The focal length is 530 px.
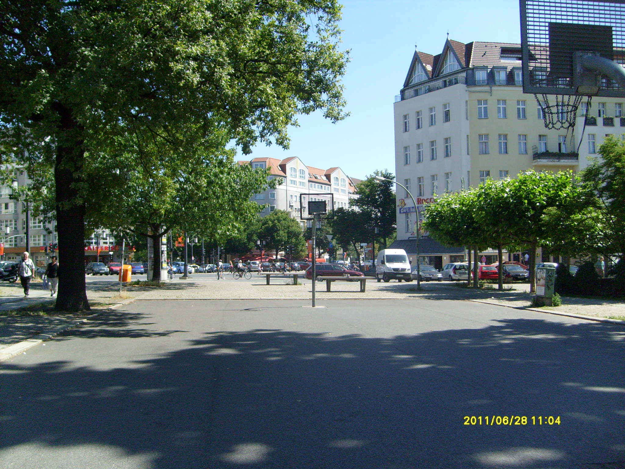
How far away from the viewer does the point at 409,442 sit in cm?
448

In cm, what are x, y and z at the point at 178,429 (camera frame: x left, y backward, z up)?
(121, -486, -177)

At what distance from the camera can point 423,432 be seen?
186 inches

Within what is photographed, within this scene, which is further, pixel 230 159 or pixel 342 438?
pixel 230 159

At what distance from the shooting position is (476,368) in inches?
292

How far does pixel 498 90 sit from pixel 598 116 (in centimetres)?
971

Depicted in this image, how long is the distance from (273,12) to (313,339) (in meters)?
8.47

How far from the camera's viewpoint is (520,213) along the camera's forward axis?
79.7ft

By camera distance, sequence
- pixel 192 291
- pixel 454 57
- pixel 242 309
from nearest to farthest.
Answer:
pixel 242 309
pixel 192 291
pixel 454 57

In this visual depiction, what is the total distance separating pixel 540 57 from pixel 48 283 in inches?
843

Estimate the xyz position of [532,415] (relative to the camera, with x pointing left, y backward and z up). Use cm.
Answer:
(-214, -519, -175)

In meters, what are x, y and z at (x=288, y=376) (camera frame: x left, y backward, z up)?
(0.32, -7.00, -1.86)

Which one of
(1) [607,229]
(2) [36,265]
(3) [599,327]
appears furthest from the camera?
(2) [36,265]

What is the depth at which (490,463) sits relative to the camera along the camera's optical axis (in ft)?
13.3

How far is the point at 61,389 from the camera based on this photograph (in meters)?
6.43

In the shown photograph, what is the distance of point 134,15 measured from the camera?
10.6 m

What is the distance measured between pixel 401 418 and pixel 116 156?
13.3 meters

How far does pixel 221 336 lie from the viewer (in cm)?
1082

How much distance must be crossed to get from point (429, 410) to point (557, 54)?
20.8 ft

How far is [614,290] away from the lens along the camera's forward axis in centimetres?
2128

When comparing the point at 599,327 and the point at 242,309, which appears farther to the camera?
the point at 242,309

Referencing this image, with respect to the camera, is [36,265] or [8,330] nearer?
[8,330]

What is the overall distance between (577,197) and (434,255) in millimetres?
32315
